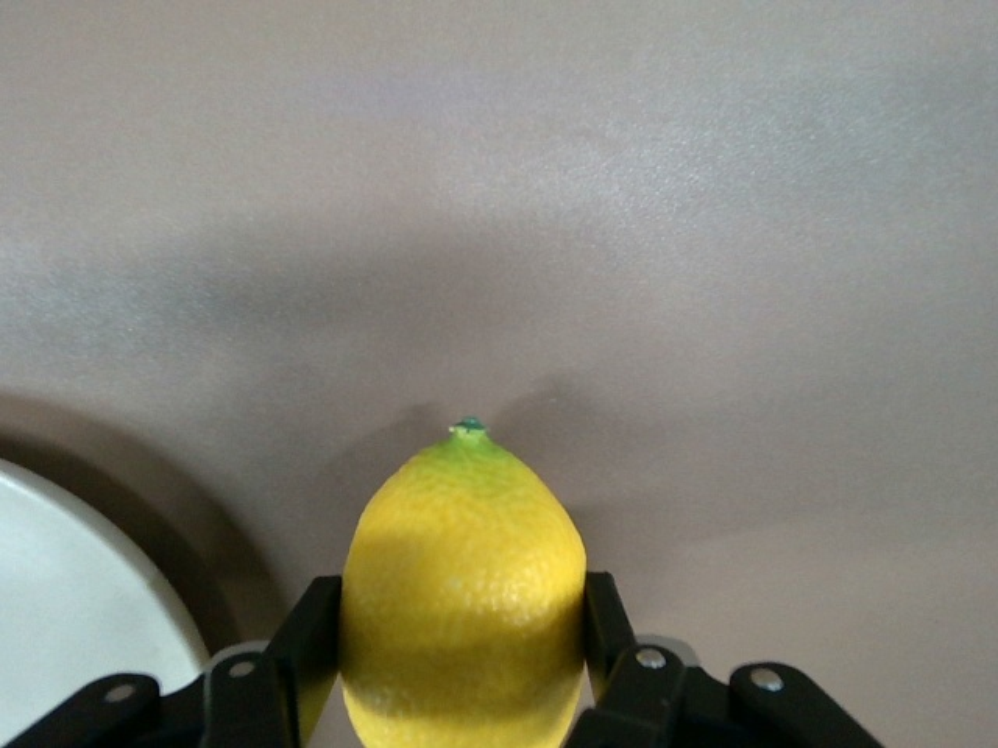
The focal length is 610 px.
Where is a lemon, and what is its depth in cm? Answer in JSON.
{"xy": [465, 568], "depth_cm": 12.4}
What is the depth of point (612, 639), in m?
0.12
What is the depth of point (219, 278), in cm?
17.4
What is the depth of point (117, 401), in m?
0.18
